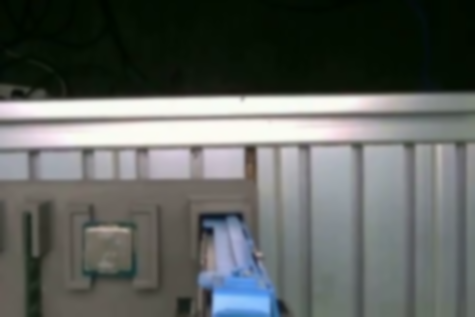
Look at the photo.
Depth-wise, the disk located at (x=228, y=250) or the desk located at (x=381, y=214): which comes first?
the disk
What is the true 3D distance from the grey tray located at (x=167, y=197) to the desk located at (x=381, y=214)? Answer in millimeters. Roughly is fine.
roughly 162 millimetres
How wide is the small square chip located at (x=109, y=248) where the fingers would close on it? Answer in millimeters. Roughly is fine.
roughly 36 millimetres
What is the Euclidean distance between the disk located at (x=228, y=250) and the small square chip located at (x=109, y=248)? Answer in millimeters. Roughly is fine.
roughly 129 millimetres
